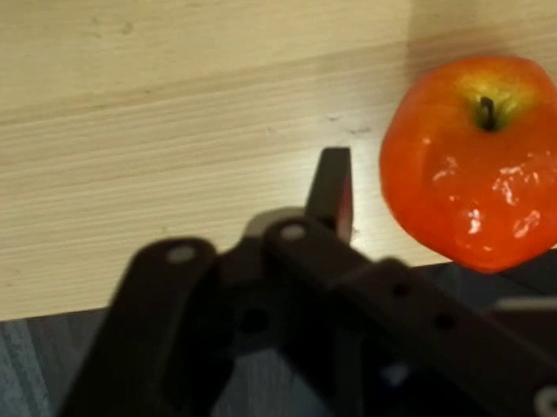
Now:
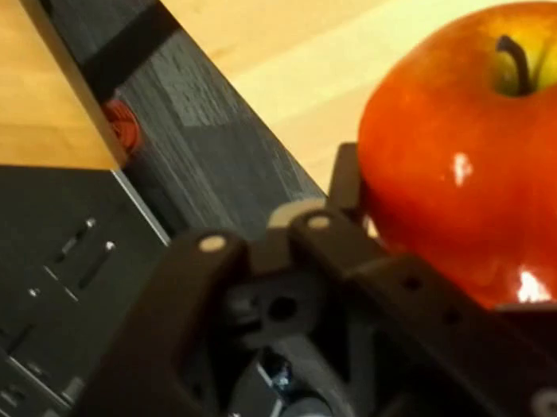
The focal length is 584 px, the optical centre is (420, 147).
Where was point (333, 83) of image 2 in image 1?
out of view
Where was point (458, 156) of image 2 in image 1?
moved
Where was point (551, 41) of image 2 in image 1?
moved
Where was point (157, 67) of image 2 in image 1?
out of view
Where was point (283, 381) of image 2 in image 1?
out of view
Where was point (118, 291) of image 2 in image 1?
out of view
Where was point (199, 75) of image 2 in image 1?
out of view
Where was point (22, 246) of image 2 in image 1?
out of view
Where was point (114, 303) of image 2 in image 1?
out of view
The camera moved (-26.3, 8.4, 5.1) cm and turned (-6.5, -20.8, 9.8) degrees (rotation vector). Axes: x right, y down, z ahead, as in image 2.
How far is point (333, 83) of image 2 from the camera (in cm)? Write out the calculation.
In image 1: out of view, so can't triangulate
Depth ≈ 38.0 cm
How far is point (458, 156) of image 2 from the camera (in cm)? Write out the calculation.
In image 1: it moved, so can't triangulate
Depth ≈ 12.4 cm
